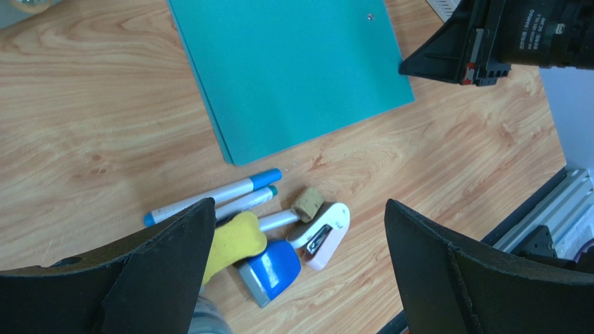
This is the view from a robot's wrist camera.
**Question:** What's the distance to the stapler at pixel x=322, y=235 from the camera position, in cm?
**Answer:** 29.0

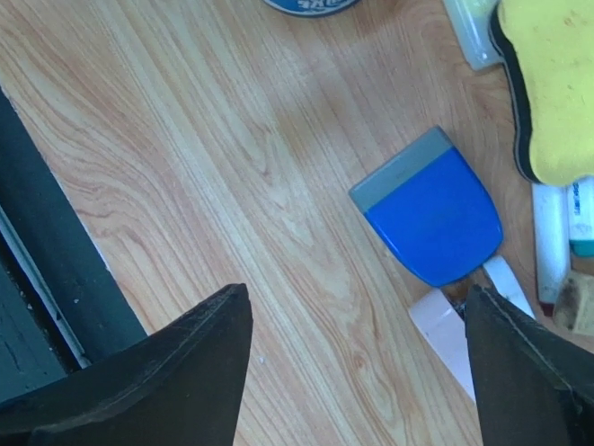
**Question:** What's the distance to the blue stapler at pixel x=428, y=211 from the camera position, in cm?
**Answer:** 21.2

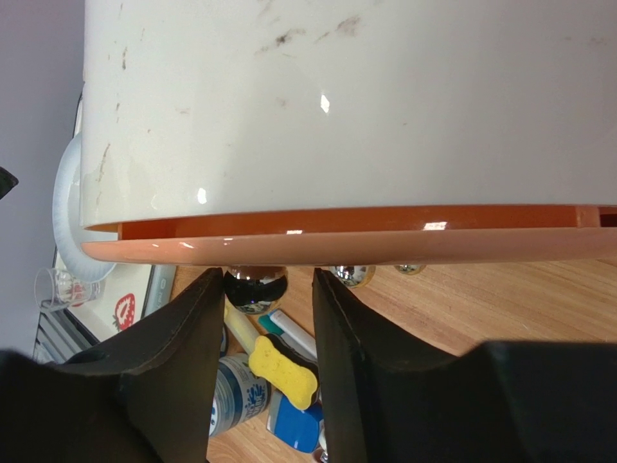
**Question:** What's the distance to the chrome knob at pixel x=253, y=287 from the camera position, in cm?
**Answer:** 13.5

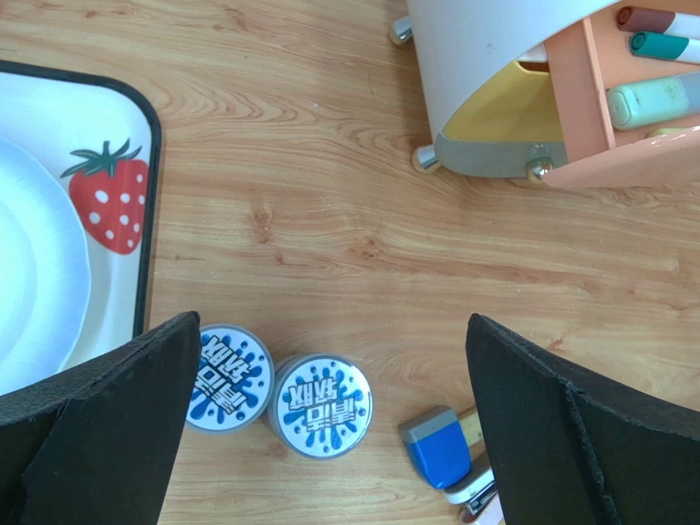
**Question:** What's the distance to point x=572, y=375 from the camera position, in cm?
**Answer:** 9.6

